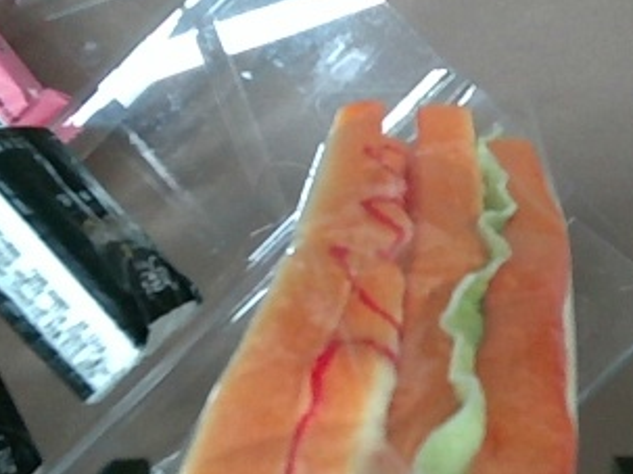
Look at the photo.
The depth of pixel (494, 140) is 17 cm.
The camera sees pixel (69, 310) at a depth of 21 cm.
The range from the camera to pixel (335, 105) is 34 cm.
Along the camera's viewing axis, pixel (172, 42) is 35 cm out.
